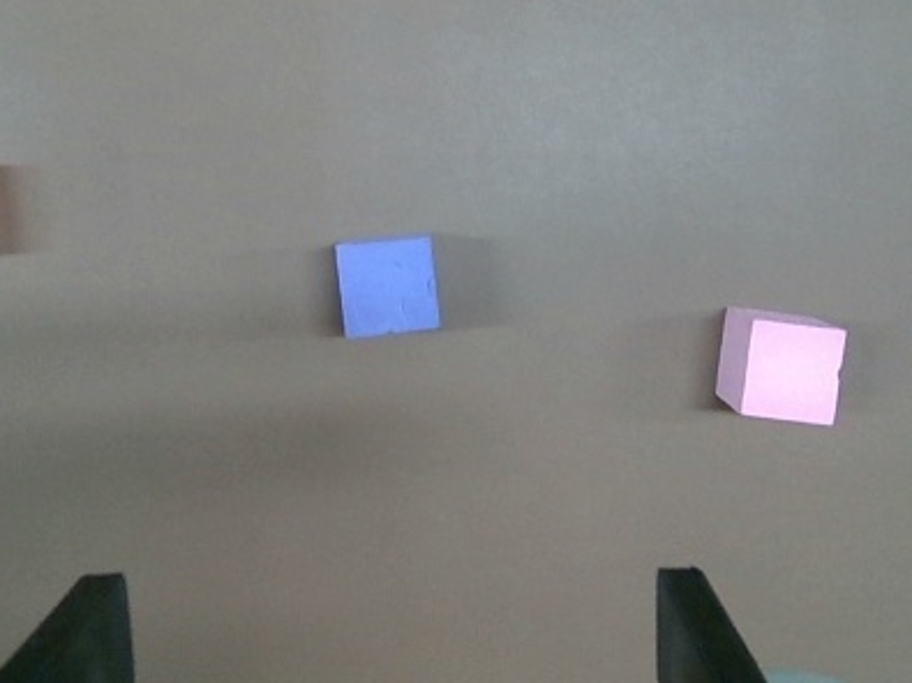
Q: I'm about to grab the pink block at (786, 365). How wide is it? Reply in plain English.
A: In reality, the pink block at (786, 365) is 7.5 centimetres wide.
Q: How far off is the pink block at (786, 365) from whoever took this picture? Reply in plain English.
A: The pink block at (786, 365) is at a depth of 56.0 centimetres.
